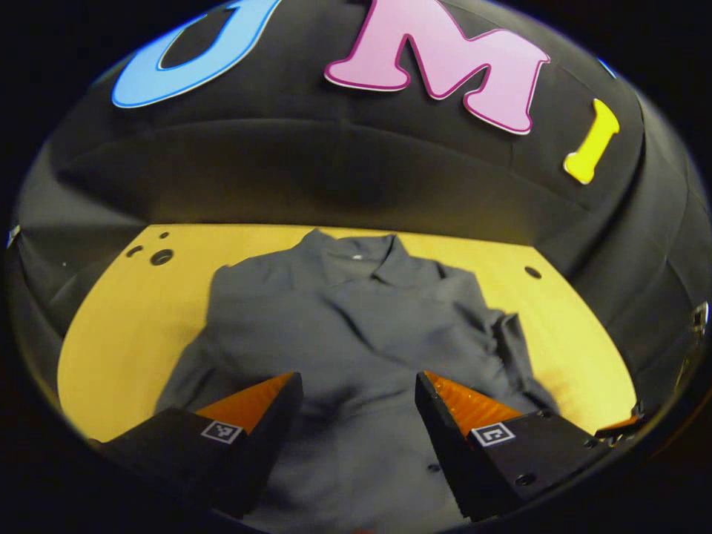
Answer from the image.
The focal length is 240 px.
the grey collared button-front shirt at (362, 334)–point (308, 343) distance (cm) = 6.9
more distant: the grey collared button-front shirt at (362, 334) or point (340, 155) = point (340, 155)
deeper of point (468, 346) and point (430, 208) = point (430, 208)
